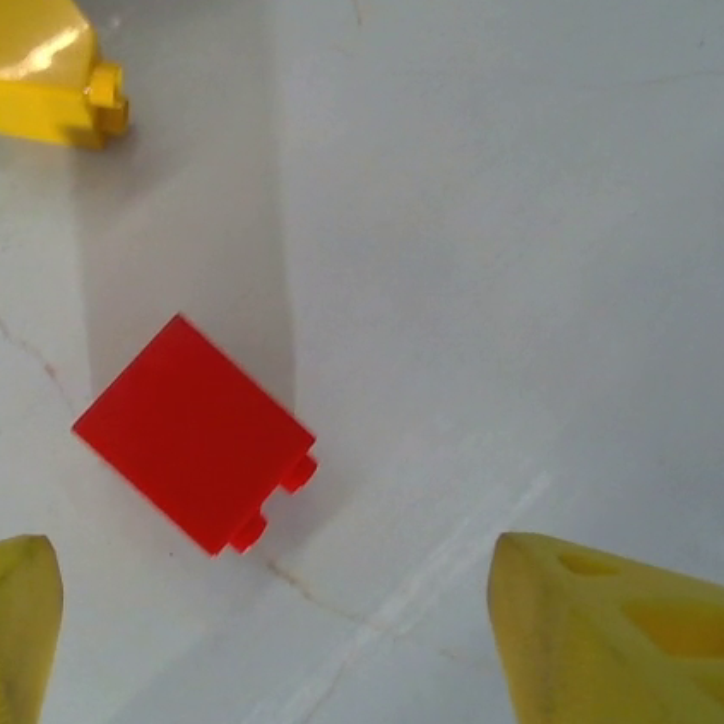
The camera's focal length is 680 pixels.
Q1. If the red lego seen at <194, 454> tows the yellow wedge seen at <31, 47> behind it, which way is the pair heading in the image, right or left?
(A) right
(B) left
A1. (A)

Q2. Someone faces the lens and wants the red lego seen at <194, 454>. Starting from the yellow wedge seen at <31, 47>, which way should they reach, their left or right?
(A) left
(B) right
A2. (A)

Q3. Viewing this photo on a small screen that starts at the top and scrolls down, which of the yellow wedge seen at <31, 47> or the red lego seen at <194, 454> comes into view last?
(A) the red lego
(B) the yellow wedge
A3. (A)

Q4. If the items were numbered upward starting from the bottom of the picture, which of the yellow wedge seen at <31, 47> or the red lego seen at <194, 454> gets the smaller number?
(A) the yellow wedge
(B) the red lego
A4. (B)

